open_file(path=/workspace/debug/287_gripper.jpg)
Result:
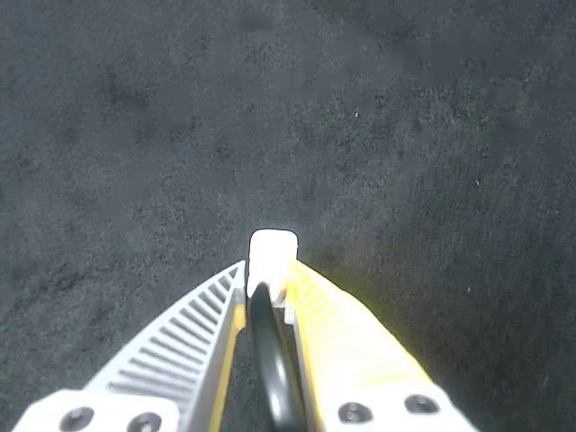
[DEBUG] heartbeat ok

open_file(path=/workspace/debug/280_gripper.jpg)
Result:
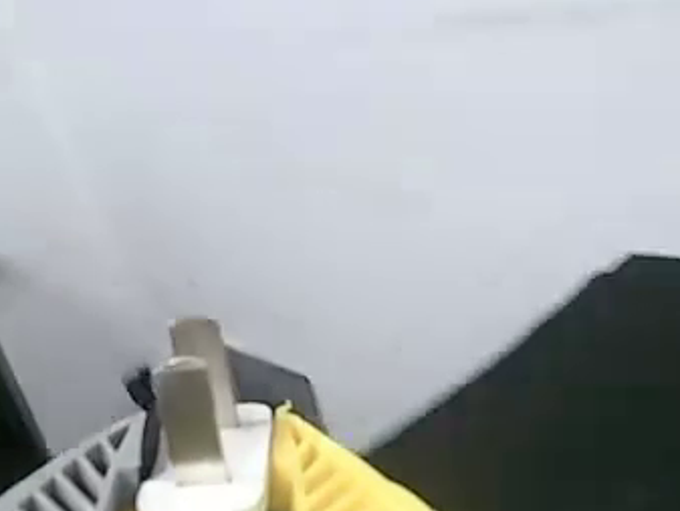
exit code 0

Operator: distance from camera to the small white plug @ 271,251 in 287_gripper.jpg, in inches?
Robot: About 5.1 inches from the camera.
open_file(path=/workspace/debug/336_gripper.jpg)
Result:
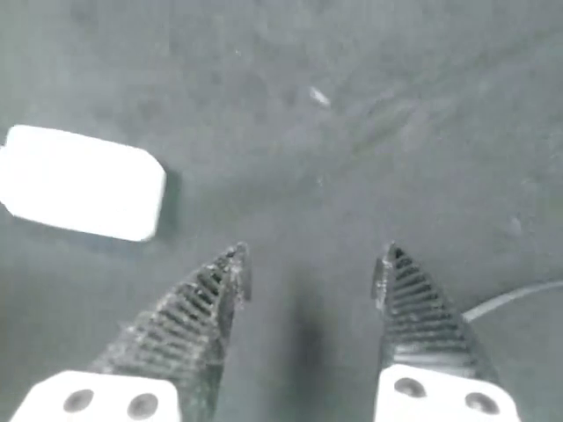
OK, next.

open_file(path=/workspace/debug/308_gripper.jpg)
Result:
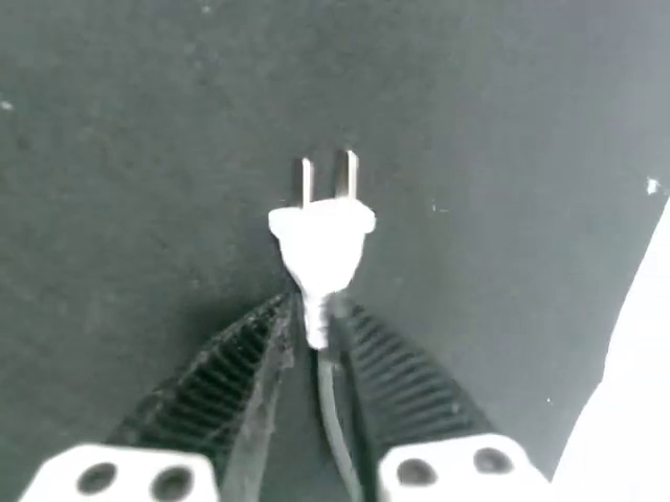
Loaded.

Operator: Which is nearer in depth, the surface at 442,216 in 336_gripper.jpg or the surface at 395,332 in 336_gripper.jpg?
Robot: the surface at 395,332 in 336_gripper.jpg
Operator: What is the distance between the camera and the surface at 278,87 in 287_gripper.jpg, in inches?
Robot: Looks like 7.3 inches.
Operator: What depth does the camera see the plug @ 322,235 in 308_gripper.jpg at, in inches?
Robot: I'd say 4.7 inches.
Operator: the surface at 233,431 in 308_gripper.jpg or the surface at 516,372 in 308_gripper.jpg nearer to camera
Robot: The closer one is the surface at 233,431 in 308_gripper.jpg.
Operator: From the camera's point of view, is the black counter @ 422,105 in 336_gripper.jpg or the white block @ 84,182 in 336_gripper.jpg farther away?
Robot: The black counter is further.
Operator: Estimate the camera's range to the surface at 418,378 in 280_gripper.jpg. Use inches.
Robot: The camera is 47.7 inches from the surface at 418,378 in 280_gripper.jpg.
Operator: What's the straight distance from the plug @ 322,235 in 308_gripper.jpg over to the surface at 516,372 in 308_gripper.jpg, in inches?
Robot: Straight line: 5.6 inches.
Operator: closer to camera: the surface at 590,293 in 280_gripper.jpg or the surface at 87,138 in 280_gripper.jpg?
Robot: That's the surface at 590,293 in 280_gripper.jpg.
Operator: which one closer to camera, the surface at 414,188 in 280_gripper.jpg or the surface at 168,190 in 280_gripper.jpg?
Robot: Pretty sure it's the surface at 414,188 in 280_gripper.jpg.
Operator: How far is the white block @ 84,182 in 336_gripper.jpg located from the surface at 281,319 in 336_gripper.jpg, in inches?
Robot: The distance is about 3.8 inches.
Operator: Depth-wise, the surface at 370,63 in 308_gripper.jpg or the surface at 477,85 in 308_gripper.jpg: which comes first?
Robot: The surface at 370,63 in 308_gripper.jpg is in front.
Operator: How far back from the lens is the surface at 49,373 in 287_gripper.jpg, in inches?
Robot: Roughly 6.3 inches from the viewpoint.
